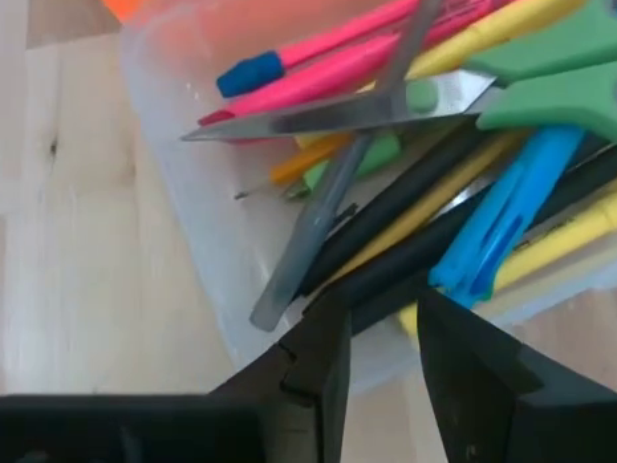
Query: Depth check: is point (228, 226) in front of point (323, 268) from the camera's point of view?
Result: No.
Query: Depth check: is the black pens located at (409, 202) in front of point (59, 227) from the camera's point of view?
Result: Yes.
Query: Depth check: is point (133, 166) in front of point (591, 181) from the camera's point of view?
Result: No.
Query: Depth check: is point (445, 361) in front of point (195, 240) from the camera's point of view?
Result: Yes.
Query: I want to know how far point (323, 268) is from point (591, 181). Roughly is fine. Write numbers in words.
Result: Three inches.
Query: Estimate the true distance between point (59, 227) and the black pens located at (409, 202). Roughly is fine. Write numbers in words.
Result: Five inches.
